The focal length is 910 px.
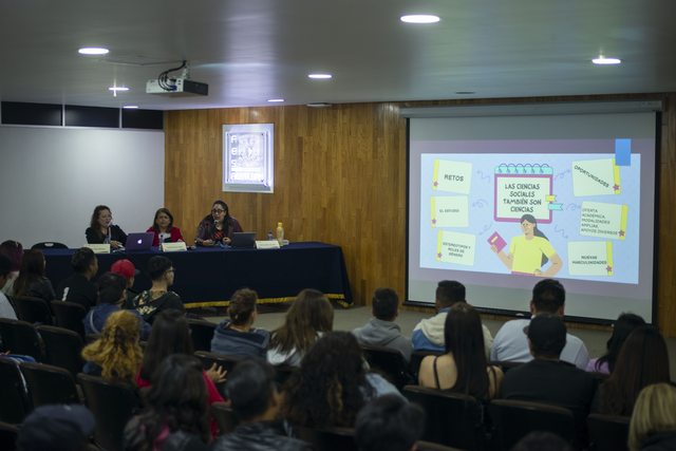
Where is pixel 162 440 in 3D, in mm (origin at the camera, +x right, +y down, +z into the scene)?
(-573, 702, 2955)

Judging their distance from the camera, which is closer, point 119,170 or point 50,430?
point 50,430

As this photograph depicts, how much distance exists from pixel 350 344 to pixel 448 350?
97cm

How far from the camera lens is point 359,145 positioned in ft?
40.1

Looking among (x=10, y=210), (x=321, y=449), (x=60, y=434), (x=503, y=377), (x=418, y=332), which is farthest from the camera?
(x=10, y=210)

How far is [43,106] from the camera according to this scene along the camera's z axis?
43.6 feet

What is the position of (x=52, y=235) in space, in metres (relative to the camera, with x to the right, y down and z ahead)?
(-4.29, 0.14, 13.62)

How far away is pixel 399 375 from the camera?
202 inches

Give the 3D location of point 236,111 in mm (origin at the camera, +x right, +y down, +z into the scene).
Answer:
(-1530, -1713, 13625)

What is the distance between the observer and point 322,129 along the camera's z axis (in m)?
12.6

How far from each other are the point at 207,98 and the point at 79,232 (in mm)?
3461

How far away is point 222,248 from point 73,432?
28.9 ft

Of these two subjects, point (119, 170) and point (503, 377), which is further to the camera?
point (119, 170)

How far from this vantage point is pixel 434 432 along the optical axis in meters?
4.26

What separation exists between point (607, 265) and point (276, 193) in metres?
4.97

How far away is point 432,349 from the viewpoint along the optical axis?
5.35m

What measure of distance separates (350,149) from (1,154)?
5.07 metres

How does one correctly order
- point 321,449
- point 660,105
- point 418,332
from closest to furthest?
point 321,449 → point 418,332 → point 660,105

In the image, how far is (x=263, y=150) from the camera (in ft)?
43.5

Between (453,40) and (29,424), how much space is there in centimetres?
470

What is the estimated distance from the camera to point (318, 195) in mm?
12656

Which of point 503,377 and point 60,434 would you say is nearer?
point 60,434

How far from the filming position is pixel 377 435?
2498mm
